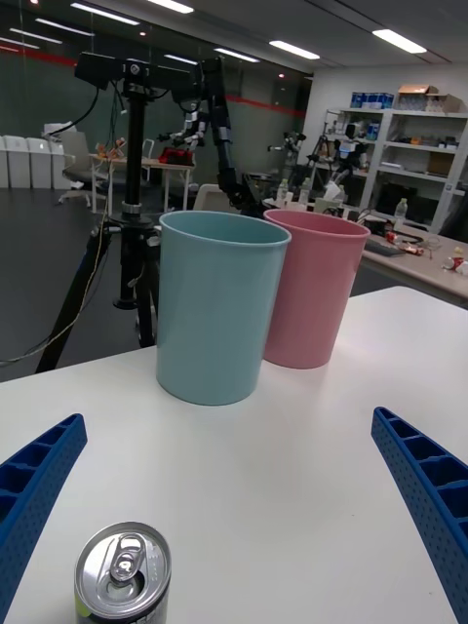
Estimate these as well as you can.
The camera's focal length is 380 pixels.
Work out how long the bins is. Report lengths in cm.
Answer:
27.0 cm
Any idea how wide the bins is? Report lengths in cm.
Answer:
14.1 cm
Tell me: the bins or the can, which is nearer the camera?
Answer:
the can
